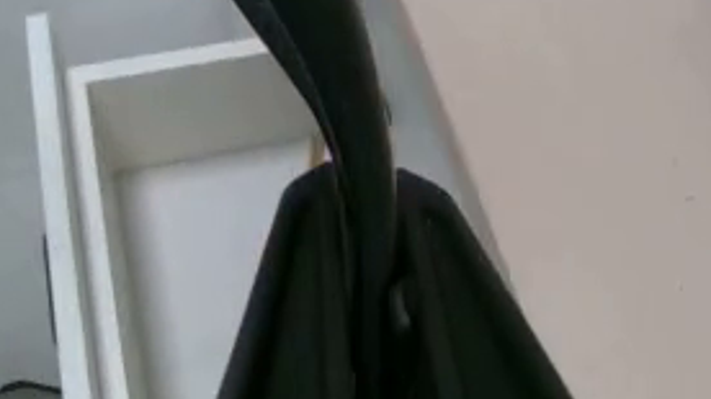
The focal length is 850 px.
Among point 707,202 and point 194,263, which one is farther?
point 194,263

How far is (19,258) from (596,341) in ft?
3.326

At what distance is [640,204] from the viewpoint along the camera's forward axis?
315 mm

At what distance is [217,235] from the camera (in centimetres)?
76.5

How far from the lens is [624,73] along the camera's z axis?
1.138 ft

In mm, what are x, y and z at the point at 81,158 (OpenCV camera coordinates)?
(-218, -32, 645)

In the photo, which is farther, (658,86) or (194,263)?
(194,263)

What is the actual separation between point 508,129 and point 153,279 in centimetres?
49.2

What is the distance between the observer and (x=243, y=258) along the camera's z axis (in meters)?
0.757

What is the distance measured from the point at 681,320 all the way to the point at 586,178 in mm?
62

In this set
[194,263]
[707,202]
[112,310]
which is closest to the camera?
[707,202]

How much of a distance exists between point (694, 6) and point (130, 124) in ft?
1.692

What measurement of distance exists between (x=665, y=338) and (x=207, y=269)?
520 millimetres

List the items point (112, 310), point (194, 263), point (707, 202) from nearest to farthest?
1. point (707, 202)
2. point (112, 310)
3. point (194, 263)

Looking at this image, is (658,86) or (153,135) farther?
(153,135)

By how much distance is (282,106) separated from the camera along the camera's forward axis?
2.570ft

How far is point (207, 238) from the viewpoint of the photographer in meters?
0.764

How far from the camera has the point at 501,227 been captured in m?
0.305

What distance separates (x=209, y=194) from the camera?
78.7 centimetres

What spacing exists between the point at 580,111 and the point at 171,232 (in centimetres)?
50.8

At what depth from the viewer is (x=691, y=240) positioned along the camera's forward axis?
309mm

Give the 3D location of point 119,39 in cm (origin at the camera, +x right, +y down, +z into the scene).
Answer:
(-38.1, -25.4, 131.6)

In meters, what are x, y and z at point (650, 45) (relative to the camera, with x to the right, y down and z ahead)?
(0.122, -0.064, 0.356)
